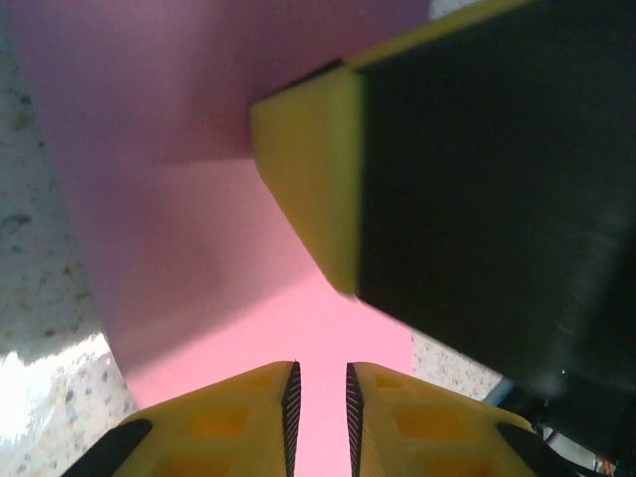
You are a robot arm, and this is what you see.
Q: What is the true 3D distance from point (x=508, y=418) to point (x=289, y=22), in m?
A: about 0.110 meters
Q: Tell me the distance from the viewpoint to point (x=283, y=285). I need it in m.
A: about 0.136 meters
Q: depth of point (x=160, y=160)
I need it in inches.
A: about 3.9 inches
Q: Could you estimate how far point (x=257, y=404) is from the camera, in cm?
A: about 6.7 centimeters
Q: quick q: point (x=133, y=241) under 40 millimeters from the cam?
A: no
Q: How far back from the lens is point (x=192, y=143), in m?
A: about 0.103 meters
